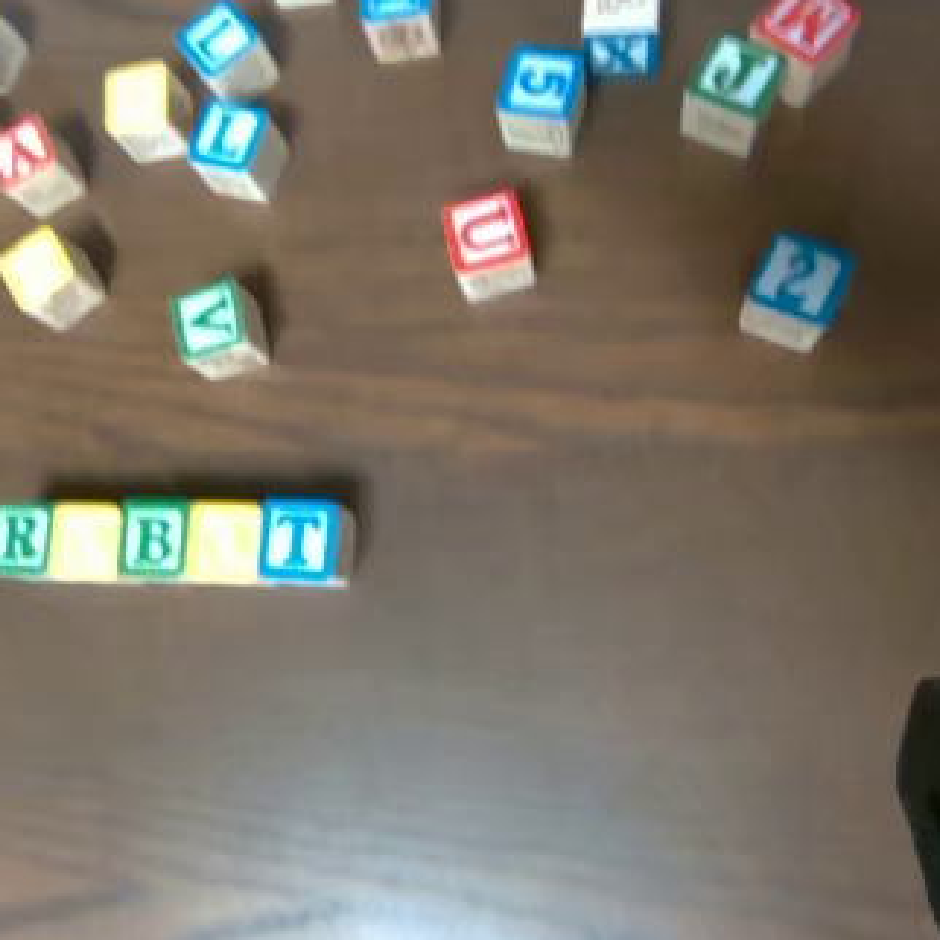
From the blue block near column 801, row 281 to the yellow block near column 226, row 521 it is 23.3 centimeters.
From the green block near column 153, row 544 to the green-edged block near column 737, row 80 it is 29.1 centimeters.
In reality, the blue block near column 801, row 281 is 3.0 centimeters wide.
